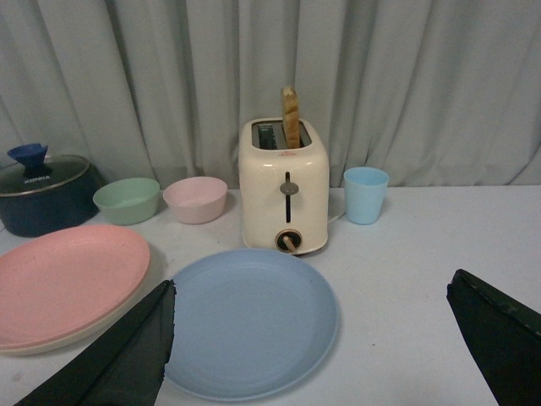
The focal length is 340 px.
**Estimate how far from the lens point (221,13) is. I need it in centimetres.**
52.3 cm

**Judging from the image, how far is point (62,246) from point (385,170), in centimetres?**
60.5 cm

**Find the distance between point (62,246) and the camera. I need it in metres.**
0.535 m

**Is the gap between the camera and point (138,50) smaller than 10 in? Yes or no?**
No

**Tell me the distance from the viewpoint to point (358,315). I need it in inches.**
16.6 in

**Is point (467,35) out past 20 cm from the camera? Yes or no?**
Yes

